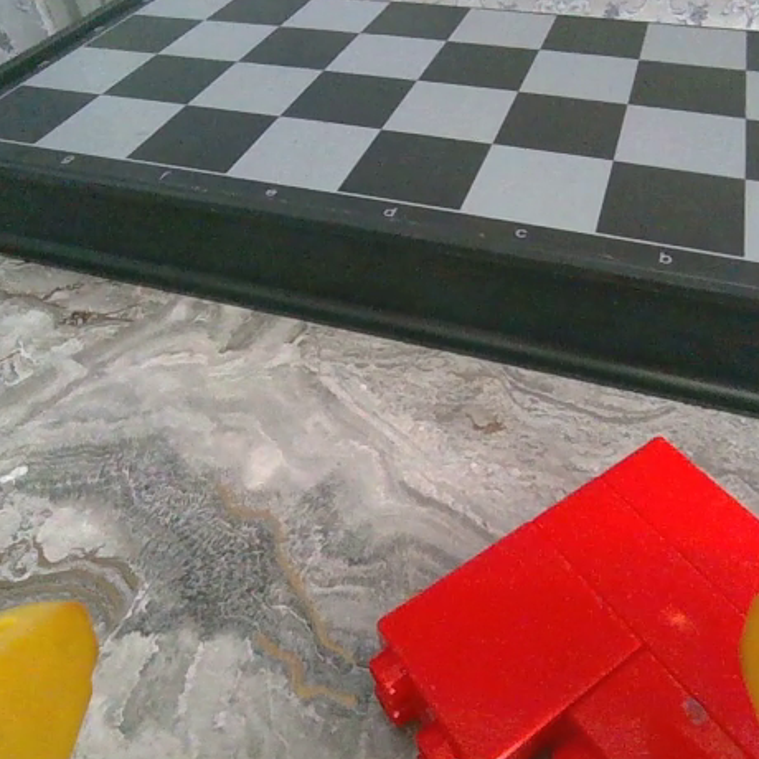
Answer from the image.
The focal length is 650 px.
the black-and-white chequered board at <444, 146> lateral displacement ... 10 mm to the right
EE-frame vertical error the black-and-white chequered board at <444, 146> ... 53 mm up
